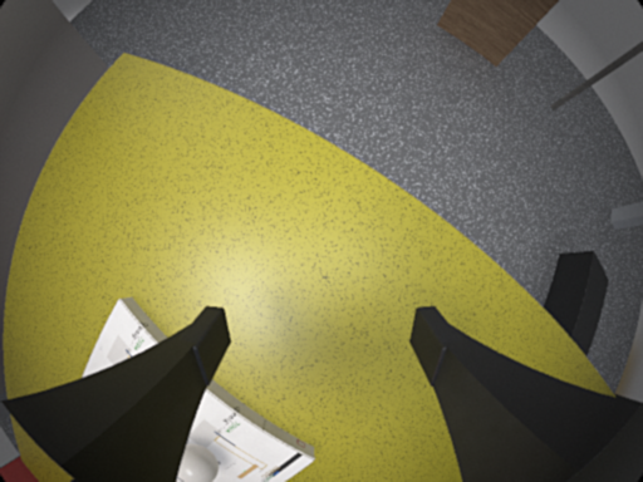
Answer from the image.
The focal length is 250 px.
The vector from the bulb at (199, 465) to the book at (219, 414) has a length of four centimetres.
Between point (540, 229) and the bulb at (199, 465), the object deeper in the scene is point (540, 229).
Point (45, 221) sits fifteen centimetres from the camera.
